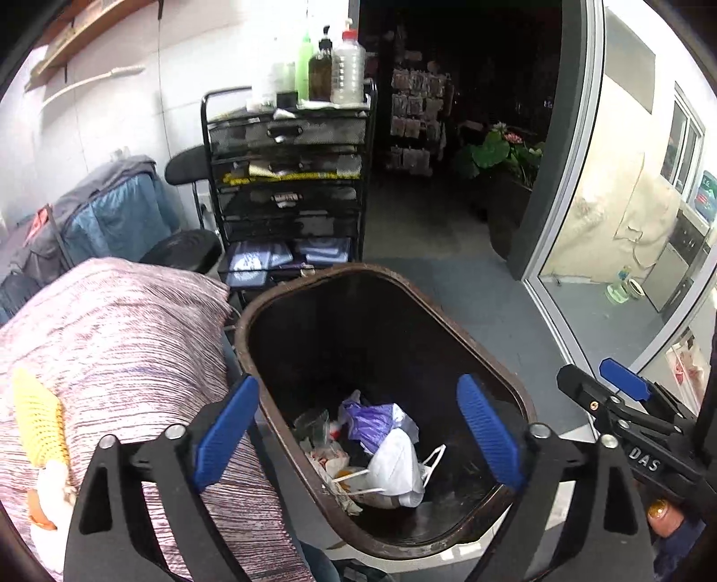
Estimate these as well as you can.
Is the point at 524,194 nearer the camera than the point at 452,208 is? (Y/N) Y
Compute the depth of the point at 505,471 in camera coordinates. Measure in inches. 2.5 inches
Is the point at 166,327 farther from the camera than the point at 468,186, or is it the other way around? the point at 468,186
